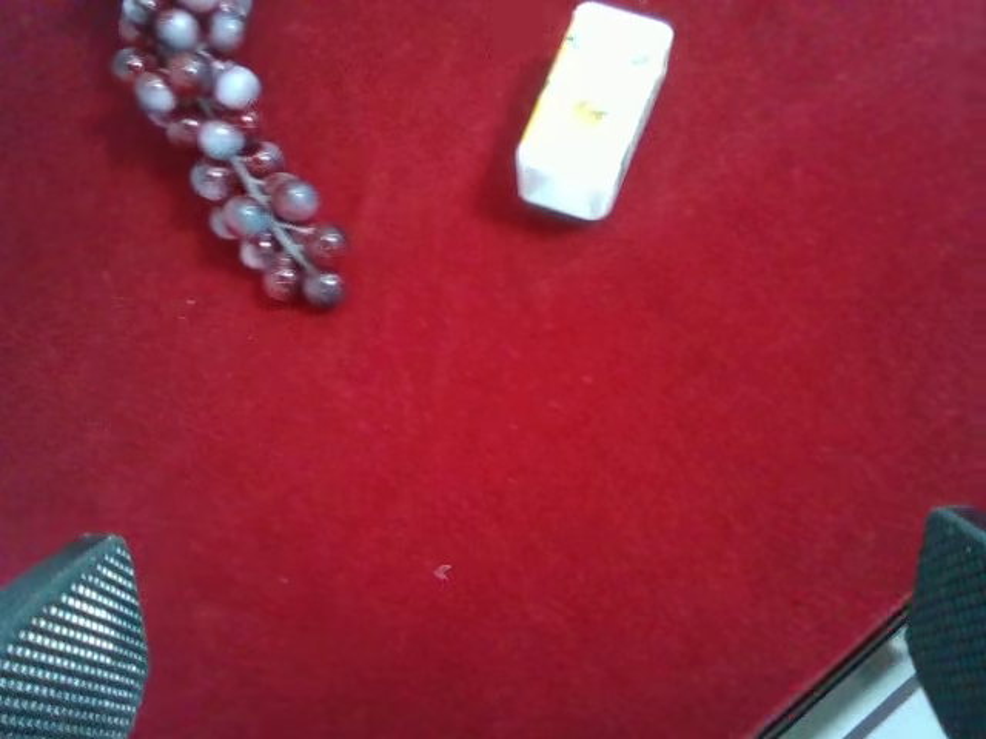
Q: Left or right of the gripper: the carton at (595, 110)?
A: Right!
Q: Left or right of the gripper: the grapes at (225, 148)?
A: Left!
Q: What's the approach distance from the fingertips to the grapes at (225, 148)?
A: Roughly 31.2 cm ahead of the tips.
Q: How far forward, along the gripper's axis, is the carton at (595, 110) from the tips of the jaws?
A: Roughly 30.2 cm ahead of the tips.
